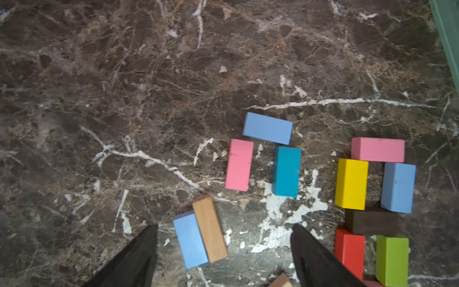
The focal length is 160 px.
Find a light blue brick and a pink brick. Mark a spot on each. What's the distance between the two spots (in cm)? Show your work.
Light blue brick: at (267, 128), depth ≈ 20.7 cm
Pink brick: at (239, 164), depth ≈ 20.5 cm
Offset across the image ≈ 5.8 cm
Depth offset = 20.7 - 20.5 = 0.2 cm
Total distance = √(offset across the image² + depth offset²) = √(5.8² + 0.2²) = 5.8 cm
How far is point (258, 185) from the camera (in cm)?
22.0
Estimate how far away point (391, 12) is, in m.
0.231
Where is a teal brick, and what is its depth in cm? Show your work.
Pixel: (286, 171)
Edges: (273, 170), (299, 173)
Apparent span = √((299 - 273)² + (173 - 170)²) = 26 px
Actual span ≈ 3.3 cm
Distance = focal length · actual span / apparent span = 160 · 3.3 / 26 = 20.3 cm
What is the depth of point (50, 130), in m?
0.214
